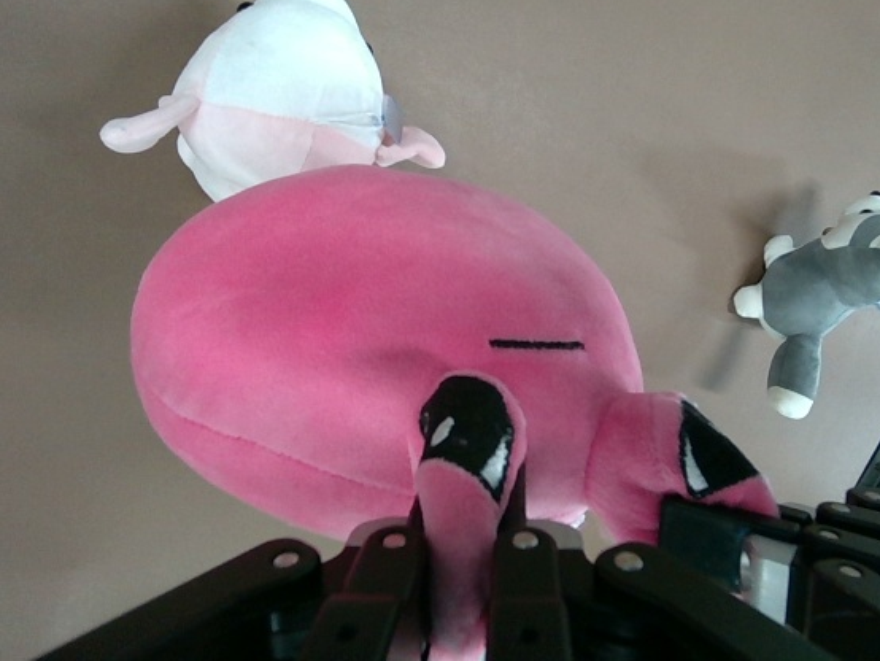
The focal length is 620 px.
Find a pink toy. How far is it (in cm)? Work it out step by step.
Location: (366, 339)
Edge pixels: (287, 519), (601, 273)
Size in pixels = √((601 − 287)² + (519 − 273)²) = 399 px
Real size ≈ 11.7 cm
Depth = focal length × real size ÷ size in pixels = 620 × 11.7 ÷ 399 = 18.2 cm
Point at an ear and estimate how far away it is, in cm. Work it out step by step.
Location: (124, 135)
Edge pixels: (107, 144), (197, 104)
Size in pixels = √((197 − 107)² + (144 − 104)²) = 98 px
Real size ≈ 4.5 cm
Depth = focal length × real size ÷ size in pixels = 620 × 4.5 ÷ 98 = 28.5 cm
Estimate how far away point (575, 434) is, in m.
0.18
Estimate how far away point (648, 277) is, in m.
0.67
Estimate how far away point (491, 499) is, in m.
0.13
